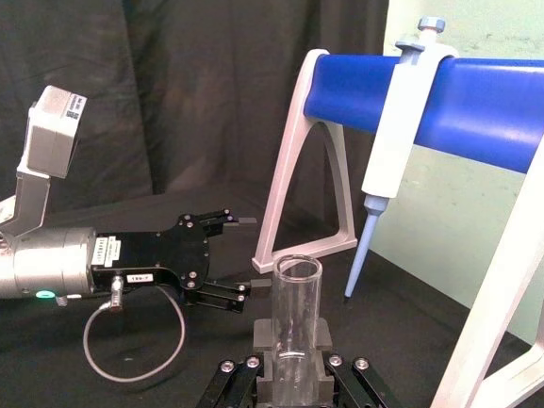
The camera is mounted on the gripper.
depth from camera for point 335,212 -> 906 mm
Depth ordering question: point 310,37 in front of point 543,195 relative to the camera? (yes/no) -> No
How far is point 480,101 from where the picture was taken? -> 266 mm
